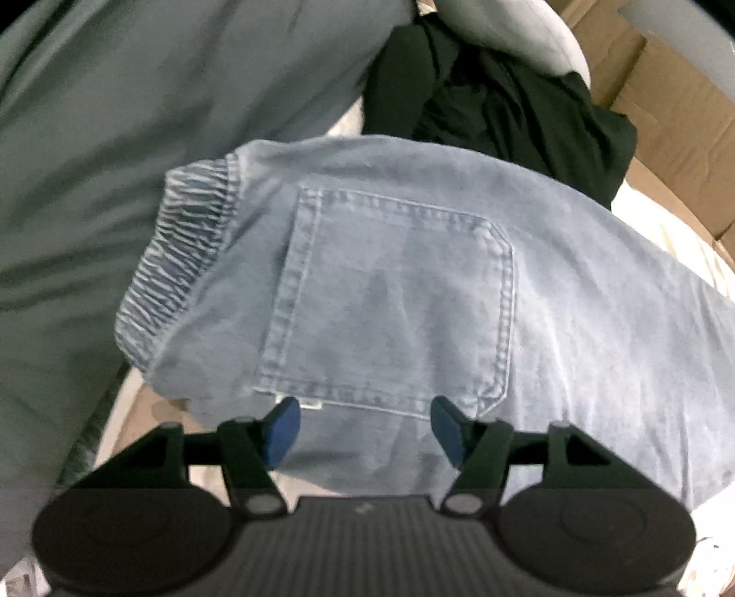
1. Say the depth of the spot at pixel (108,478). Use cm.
I'd estimate 5 cm.
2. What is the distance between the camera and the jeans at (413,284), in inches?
Its depth is about 8 in.
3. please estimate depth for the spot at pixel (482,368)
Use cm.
Roughly 21 cm from the viewpoint.
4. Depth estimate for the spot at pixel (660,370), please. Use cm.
22 cm from the camera.
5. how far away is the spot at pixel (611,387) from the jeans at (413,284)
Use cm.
My estimate is 17 cm.
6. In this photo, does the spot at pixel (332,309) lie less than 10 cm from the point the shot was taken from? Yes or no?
no
